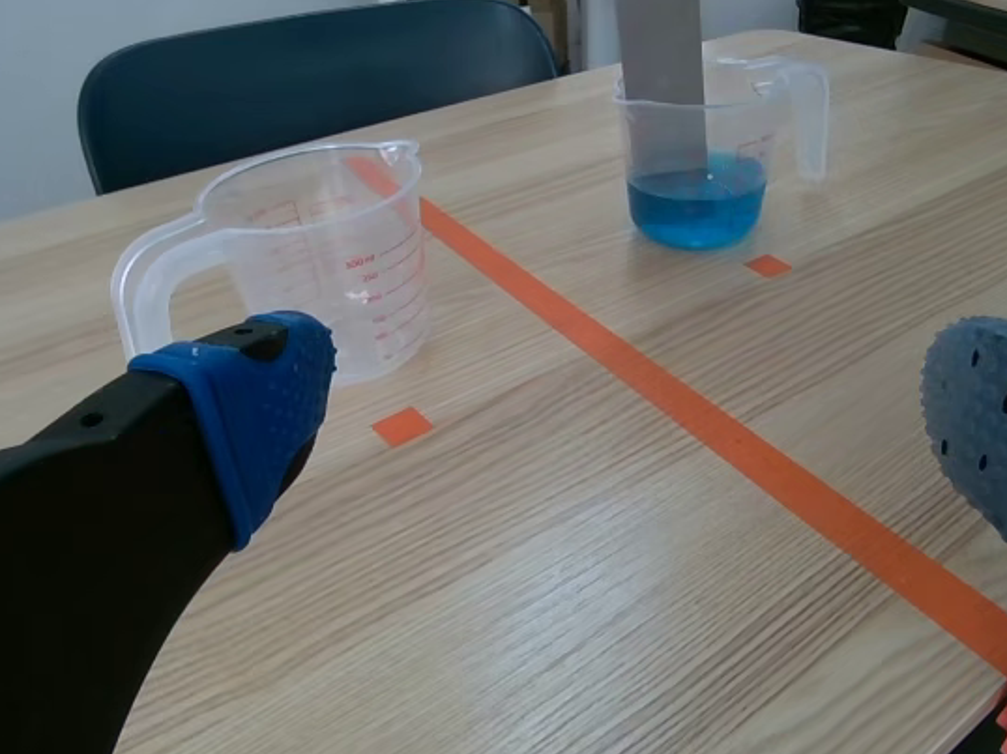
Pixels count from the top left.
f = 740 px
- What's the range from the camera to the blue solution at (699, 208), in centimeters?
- 39.7 cm
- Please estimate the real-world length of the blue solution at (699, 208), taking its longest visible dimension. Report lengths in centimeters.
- 7.3 cm
